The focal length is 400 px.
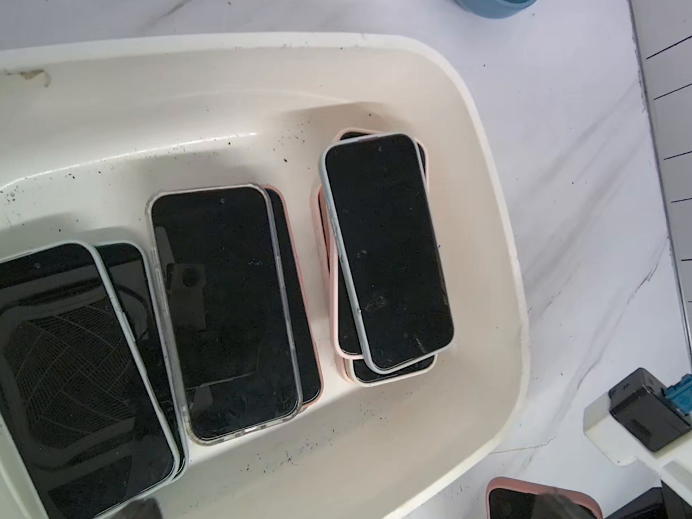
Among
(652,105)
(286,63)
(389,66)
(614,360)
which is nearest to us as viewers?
(286,63)

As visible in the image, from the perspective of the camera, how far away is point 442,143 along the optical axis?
317 millimetres

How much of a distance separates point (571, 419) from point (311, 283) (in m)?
0.336

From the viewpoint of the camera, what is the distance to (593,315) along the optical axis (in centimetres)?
46.2

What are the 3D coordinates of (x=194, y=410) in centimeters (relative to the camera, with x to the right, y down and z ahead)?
(-9.5, 9.0, 24.1)

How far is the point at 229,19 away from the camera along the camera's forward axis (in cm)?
29.6

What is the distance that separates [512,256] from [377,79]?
0.156 m

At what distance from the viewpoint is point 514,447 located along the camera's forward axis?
0.395 metres

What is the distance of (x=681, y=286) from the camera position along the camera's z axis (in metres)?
0.578

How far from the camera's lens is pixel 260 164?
0.298 m

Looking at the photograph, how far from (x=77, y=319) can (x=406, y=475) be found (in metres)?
0.231

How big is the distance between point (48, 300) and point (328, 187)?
0.177 metres

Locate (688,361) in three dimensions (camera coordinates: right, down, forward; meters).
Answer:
(0.457, 0.129, 0.541)

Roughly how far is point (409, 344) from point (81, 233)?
22.7cm

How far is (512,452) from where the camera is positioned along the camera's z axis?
15.50 inches

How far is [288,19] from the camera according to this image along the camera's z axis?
31.6 centimetres

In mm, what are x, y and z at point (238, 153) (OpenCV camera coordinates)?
(-79, -71, 291)

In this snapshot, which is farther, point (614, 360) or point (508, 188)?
point (614, 360)

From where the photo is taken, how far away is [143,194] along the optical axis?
0.262 m

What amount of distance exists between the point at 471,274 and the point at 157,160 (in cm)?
24.7

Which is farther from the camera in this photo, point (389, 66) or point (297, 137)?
point (297, 137)

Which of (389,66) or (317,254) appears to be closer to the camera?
(389,66)

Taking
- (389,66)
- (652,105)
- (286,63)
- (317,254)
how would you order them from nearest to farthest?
(286,63) < (389,66) < (317,254) < (652,105)
